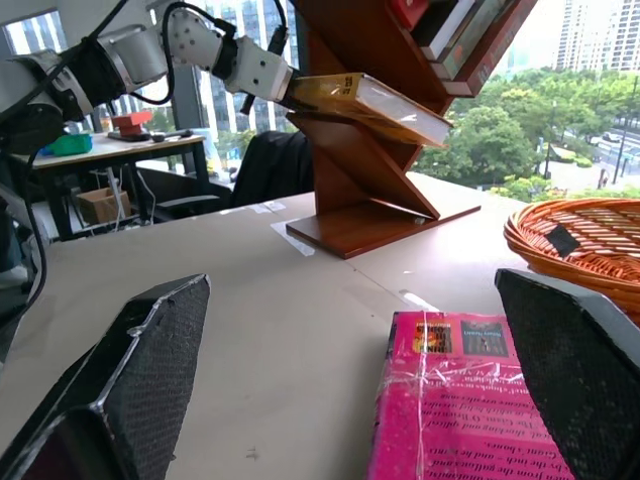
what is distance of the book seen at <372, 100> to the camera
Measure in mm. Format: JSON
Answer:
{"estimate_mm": 431}
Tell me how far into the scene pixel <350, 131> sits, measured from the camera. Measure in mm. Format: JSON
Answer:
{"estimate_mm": 534}
